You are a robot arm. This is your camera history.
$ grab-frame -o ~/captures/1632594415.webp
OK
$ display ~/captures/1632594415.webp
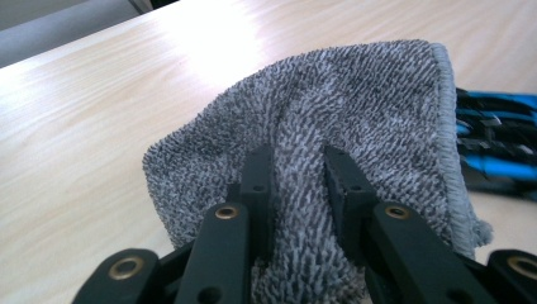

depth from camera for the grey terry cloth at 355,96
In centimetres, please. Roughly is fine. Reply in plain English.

Maybe 10 cm.

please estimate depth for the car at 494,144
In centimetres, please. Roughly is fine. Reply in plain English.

15 cm, roughly.

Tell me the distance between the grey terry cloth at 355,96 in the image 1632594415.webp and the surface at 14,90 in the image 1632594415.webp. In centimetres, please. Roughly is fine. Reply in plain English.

Looks like 29 cm.

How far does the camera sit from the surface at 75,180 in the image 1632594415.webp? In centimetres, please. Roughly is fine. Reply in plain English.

Roughly 19 cm.

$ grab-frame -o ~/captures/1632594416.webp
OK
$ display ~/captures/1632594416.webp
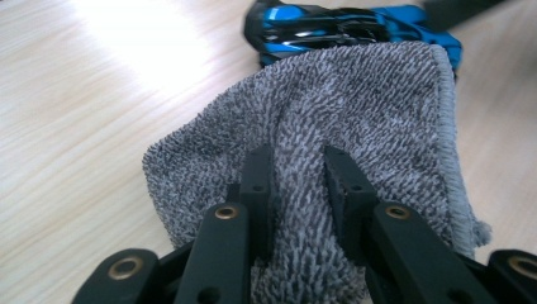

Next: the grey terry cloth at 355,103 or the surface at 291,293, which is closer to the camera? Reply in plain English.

The surface at 291,293 is closest.

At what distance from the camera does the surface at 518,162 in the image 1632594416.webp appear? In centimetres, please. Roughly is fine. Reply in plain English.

I'd say 16 cm.

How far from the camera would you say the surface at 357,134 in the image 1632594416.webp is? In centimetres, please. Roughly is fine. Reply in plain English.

Estimated at 9 cm.

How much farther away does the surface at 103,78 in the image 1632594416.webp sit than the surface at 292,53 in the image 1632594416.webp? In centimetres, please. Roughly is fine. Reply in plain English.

The gap is 3 cm.

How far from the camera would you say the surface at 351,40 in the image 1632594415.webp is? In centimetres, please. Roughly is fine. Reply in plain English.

Its depth is about 25 cm.

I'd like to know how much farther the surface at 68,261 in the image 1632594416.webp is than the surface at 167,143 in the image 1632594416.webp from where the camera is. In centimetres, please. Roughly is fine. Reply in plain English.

It's 3 cm farther away.

